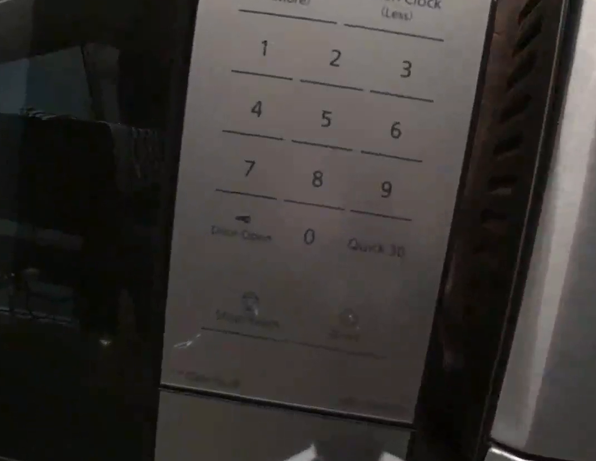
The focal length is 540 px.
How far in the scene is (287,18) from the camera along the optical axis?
0.528ft

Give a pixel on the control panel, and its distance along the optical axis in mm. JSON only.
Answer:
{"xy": [323, 71], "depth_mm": 161}

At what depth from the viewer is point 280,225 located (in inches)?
6.57

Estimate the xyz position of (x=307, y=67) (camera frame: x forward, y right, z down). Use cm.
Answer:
(16.2, 0.2, -4.8)

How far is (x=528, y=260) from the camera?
173 mm

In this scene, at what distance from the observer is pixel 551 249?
16.4cm

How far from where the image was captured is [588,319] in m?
0.160

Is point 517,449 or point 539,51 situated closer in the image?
point 517,449

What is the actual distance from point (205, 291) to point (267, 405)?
0.043 m

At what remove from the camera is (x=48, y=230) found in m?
0.177

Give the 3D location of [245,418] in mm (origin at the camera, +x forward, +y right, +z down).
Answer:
(174, -18, 61)

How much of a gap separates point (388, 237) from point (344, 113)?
0.127 ft

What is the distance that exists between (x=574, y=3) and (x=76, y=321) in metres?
0.192

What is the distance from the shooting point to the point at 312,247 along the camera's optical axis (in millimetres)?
166

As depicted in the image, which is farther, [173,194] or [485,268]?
[485,268]

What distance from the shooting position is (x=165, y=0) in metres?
0.165

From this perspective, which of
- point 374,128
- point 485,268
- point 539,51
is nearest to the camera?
point 374,128

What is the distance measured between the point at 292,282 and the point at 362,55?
0.230 ft
